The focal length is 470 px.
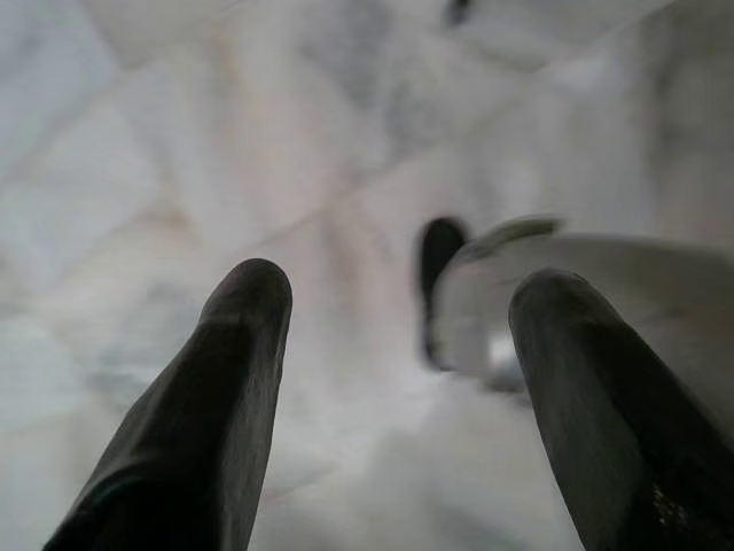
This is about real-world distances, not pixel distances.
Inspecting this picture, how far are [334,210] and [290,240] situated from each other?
7.0 centimetres

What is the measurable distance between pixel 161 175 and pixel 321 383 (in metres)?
0.357

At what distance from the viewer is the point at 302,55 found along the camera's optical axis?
0.595m

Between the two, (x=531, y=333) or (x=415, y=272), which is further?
(x=415, y=272)

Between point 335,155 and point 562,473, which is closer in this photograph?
point 562,473

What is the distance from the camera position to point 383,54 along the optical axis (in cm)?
59.0

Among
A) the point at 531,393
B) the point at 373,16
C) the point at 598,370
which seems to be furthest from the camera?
the point at 373,16

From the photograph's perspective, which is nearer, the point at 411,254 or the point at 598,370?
the point at 598,370

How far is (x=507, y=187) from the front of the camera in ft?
1.958

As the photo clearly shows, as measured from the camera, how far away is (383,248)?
61.1 centimetres

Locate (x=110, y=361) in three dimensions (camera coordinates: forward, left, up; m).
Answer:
(0.665, 0.386, -0.128)

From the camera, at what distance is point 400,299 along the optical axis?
616 millimetres

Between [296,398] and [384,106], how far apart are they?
408 millimetres

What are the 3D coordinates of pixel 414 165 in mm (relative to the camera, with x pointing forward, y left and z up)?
(600, -48, 136)

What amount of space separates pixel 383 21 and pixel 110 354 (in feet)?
1.937

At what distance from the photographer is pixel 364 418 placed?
24.94 inches

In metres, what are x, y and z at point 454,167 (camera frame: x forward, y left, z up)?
(0.598, -0.099, 0.134)

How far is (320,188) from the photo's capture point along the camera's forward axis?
0.610 meters

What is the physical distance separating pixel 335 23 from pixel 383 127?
145 millimetres

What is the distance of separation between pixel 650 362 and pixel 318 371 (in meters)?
0.589

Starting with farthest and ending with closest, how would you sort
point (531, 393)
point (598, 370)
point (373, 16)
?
point (373, 16) → point (531, 393) → point (598, 370)

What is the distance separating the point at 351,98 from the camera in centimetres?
59.7

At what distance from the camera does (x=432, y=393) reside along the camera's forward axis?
62.3cm
